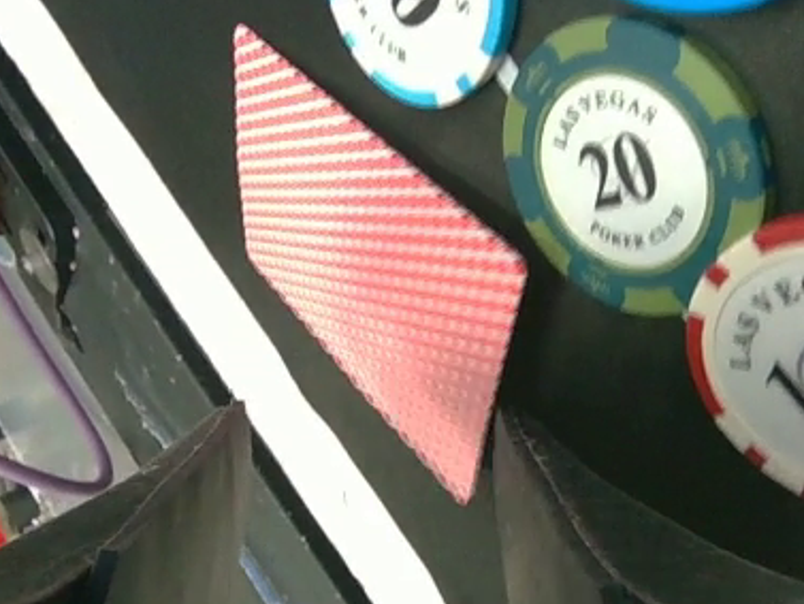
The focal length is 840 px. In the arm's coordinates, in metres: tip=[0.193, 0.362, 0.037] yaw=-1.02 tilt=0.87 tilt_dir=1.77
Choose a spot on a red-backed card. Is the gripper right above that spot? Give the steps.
Red-backed card: pixel (406, 289)
Spot straight below the gripper: (440, 386)
Offset right in the image ≈ -0.011 m
Offset up in the image ≈ 0.016 m
Image right, in the arm's axes = (cos(yaw), sin(yaw)) = (cos(-1.02), sin(-1.02)) = (0.523, -0.852)
Image up, in the arm's axes = (-sin(yaw), cos(yaw)) = (0.852, 0.523)
Move = offset right * image right + offset up * image up = -0.011 * (0.523, -0.852) + 0.016 * (0.852, 0.523) = (0.008, 0.018) m
Target = tip + move = (0.193, 0.362) + (0.008, 0.018) = (0.201, 0.380) m
Length of the move = sqrt(0.008^2 + 0.018^2) = 0.01970 m
Lined up (within 0.02 m)? 0.01970 < 0.02, so yes
